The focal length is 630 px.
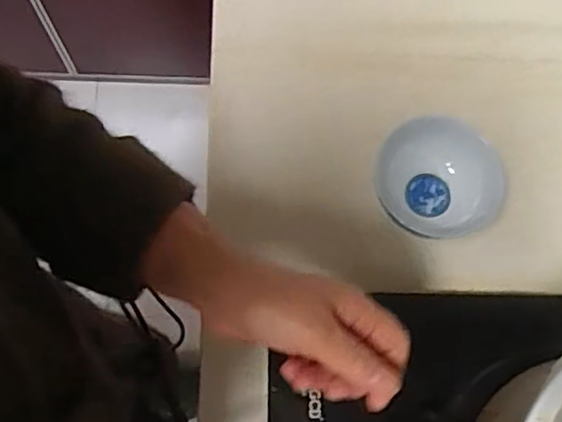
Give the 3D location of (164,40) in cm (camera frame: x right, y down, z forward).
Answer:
(-22.0, -32.3, 120.9)

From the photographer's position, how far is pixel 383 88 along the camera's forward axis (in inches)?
27.23

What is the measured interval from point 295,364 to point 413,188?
29.0 centimetres

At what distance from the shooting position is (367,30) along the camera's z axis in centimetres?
70.8

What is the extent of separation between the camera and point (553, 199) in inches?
25.83

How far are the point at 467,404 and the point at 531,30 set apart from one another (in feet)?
1.39

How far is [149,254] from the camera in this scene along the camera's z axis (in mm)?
374

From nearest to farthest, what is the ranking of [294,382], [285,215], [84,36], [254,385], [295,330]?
1. [295,330]
2. [294,382]
3. [254,385]
4. [285,215]
5. [84,36]

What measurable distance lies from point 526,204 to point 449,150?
11.3 cm

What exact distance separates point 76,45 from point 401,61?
2.521 feet

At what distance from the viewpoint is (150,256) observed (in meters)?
0.37

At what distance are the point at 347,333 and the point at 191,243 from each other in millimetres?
105

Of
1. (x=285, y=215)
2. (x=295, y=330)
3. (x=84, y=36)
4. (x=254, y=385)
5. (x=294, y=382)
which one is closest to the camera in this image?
(x=295, y=330)

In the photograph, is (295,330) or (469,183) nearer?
(295,330)

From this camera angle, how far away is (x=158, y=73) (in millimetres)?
1331

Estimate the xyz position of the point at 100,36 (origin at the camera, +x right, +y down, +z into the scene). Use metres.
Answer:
(-0.342, -0.331, 1.208)

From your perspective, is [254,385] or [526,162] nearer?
[254,385]

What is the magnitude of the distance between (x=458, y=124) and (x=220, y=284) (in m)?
0.33

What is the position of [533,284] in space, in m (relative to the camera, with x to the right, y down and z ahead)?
(0.254, 0.074, 0.630)

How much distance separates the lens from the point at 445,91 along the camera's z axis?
68.5cm

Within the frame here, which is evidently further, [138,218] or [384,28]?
[384,28]

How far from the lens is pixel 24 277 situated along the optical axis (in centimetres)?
32.4

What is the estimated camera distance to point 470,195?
627 mm
